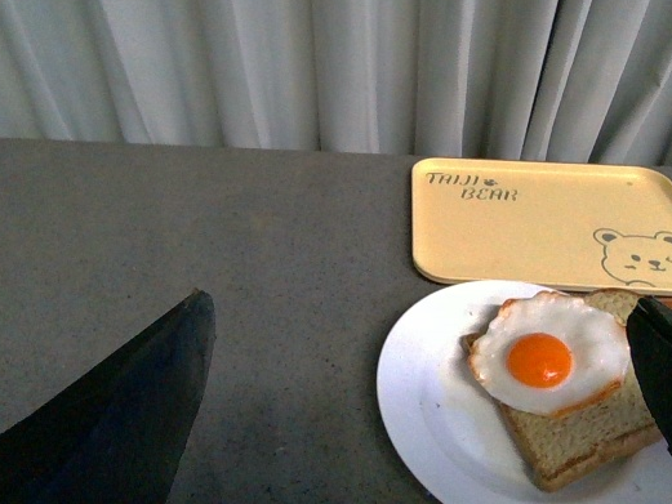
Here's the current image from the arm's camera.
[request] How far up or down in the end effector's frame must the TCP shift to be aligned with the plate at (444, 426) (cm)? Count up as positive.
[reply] -23.5
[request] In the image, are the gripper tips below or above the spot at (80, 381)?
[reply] above
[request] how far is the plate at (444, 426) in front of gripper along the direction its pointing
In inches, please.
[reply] 5.8
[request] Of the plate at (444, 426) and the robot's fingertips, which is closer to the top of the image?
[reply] the robot's fingertips
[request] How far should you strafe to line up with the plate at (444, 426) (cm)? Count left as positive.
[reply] -4.1
